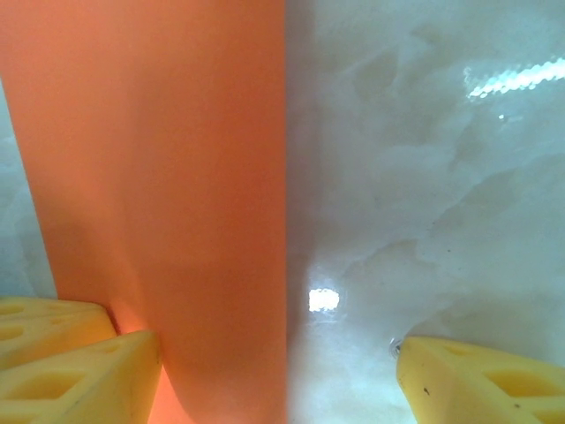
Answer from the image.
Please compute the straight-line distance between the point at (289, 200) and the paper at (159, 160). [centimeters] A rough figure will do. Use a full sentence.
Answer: The estimated distance from the paper at (159, 160) to the point at (289, 200) is 3cm.
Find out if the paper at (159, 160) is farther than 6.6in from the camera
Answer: no
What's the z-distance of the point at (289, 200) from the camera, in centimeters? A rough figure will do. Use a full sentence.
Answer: The z-distance from the camera to the point at (289, 200) is 8cm.
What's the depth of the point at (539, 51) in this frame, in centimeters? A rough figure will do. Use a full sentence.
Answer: The point at (539, 51) sits 6cm from the camera.
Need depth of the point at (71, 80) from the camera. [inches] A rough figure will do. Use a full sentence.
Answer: Along the camera's viewing axis, the point at (71, 80) is 3in out.
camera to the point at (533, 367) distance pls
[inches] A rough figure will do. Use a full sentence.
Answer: The z-distance from the camera to the point at (533, 367) is 3in.
